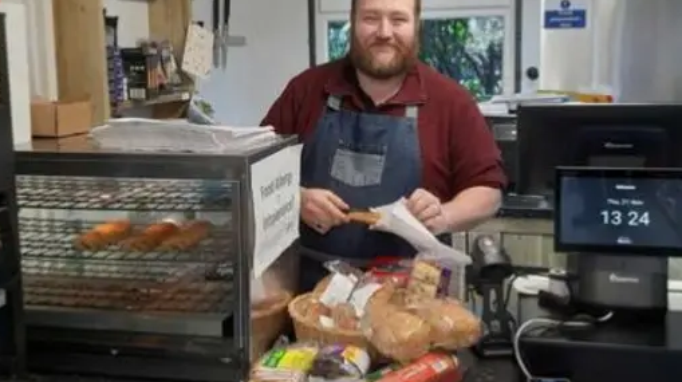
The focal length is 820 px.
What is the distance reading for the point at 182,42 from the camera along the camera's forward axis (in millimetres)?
3519

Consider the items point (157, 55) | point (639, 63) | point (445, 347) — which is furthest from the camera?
point (639, 63)

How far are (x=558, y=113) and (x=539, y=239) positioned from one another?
156 centimetres

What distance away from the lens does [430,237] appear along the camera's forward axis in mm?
1551

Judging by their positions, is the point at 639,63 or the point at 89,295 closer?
the point at 89,295

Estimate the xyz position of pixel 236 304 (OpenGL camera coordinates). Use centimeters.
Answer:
(-17, -19, -137)

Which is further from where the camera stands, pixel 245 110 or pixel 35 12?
pixel 245 110

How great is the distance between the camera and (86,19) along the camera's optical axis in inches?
103

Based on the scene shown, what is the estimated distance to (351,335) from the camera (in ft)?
4.60

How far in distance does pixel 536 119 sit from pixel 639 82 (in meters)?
2.62

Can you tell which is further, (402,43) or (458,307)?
(402,43)

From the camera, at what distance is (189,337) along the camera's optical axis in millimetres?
1416

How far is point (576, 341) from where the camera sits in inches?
52.7

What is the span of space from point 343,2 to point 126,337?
3.32 meters

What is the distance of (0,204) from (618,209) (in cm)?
100

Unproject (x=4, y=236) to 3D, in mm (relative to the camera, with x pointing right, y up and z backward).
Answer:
(-464, -63, -1141)

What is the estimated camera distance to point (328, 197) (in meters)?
1.71

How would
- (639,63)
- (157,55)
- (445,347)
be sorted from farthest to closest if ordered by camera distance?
(639,63)
(157,55)
(445,347)

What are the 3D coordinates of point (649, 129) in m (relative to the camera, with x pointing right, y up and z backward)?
(0.60, 0.12, -1.60)

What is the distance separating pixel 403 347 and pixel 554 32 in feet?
10.3

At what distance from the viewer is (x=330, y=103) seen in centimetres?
217

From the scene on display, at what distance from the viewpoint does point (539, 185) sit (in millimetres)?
1709

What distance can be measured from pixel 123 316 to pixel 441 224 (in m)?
0.71
